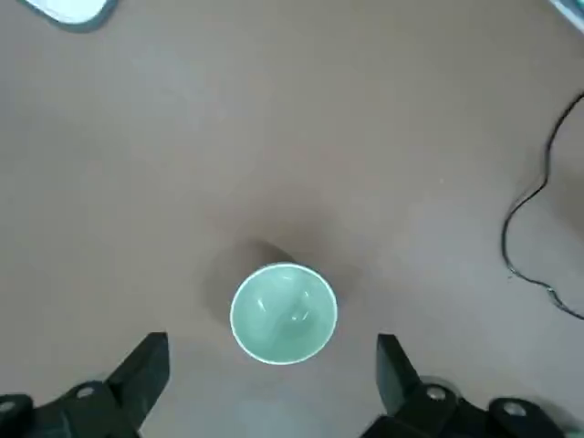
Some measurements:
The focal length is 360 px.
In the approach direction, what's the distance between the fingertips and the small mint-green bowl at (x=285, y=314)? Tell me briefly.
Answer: About 10.7 inches.
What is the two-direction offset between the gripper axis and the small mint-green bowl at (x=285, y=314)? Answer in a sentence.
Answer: Shift 0.3 inches to the left and 3.8 inches down.
